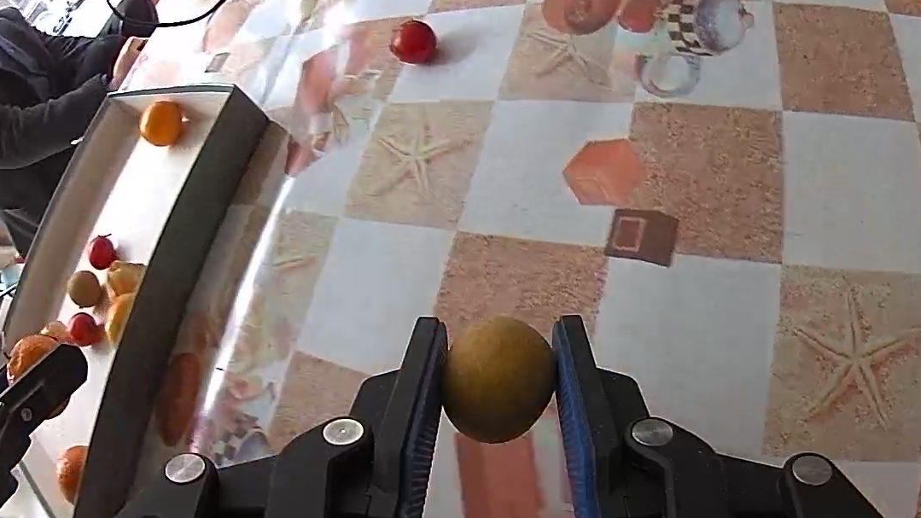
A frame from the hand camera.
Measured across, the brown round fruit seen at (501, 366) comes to 23 mm.
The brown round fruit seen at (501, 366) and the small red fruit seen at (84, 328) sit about 315 mm from each other.
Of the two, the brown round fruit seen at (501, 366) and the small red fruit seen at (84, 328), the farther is the small red fruit.
